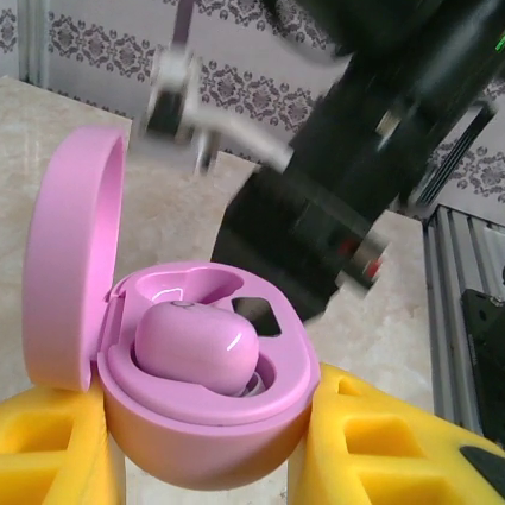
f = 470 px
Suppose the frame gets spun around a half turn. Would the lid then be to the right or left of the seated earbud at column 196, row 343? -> right
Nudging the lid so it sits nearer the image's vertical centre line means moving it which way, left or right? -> right
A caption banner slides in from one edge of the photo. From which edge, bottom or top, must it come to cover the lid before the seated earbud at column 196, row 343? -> top
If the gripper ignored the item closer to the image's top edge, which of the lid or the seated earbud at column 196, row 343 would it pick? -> the seated earbud
